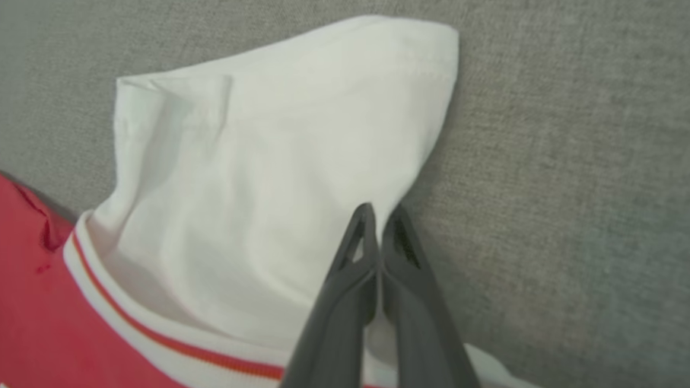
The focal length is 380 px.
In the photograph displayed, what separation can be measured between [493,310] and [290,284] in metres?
0.05

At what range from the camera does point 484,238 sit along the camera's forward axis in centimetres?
8.7

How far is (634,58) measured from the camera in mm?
78

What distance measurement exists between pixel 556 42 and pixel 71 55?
8.75 inches

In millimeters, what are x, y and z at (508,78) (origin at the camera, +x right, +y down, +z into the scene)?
(40, -28, 89)

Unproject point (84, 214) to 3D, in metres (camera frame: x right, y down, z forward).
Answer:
(-0.097, 0.007, 0.144)

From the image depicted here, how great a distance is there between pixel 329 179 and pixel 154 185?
67mm

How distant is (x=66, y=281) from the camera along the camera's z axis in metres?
0.14

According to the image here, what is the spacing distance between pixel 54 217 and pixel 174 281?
0.08 meters

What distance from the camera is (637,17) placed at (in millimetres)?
78

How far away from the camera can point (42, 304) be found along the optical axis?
0.15 m

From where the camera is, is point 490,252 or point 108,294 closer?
point 490,252

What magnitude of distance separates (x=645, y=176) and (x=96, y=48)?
22.5 cm

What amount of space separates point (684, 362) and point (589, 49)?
6.7 centimetres

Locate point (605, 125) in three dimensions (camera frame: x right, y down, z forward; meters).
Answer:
(0.057, -0.015, 0.078)

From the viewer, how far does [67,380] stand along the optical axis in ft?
0.45

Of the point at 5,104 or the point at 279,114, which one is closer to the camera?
the point at 279,114

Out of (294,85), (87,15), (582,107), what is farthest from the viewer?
(87,15)

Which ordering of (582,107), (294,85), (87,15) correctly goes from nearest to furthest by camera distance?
1. (582,107)
2. (294,85)
3. (87,15)

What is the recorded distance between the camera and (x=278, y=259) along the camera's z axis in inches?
4.32

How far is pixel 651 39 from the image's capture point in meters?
0.08

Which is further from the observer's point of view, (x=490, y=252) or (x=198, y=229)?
(x=198, y=229)

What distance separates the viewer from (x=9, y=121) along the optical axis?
21.4cm
